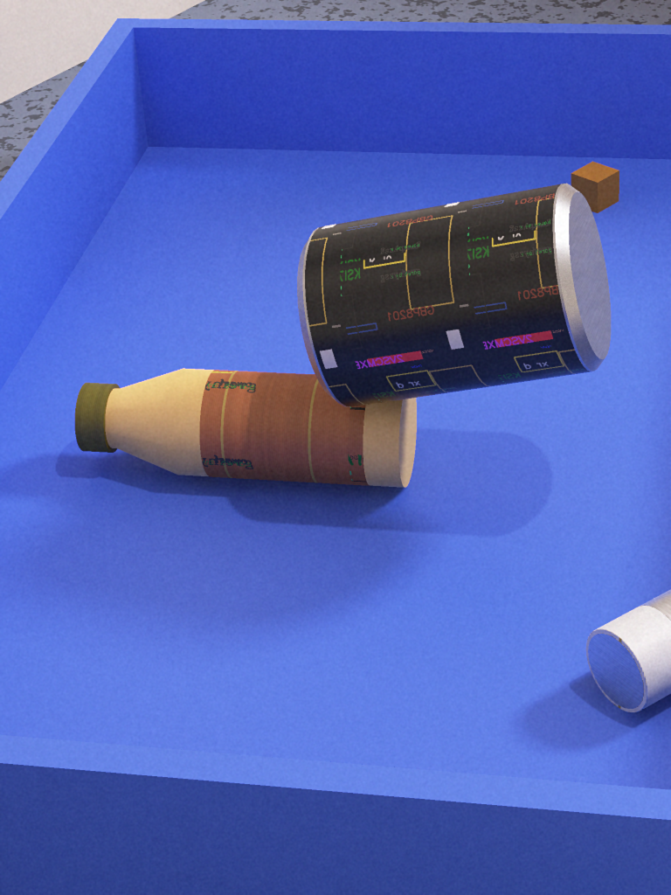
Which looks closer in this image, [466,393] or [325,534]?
[325,534]

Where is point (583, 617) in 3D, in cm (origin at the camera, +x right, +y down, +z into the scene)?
(9.6, 6.6, 80.3)

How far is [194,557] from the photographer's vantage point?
0.852 metres

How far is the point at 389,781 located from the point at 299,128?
1.981 ft

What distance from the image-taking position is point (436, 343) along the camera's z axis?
799mm

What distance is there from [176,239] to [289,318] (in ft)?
0.354

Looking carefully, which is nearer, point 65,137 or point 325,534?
point 325,534

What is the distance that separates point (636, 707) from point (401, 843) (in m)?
0.147

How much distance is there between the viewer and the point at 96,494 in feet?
2.935

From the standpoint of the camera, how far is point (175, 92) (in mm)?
1164

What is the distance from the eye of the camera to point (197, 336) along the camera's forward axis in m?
1.002

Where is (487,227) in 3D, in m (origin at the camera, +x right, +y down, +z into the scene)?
(0.058, -0.084, 0.793)

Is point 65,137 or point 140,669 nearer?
point 140,669

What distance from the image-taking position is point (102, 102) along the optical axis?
3.610 ft

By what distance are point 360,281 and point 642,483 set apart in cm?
16.0

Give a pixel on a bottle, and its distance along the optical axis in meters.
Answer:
(250,428), 0.866 meters

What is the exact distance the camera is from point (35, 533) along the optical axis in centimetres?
87.3

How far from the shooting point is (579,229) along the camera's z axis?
0.803 meters
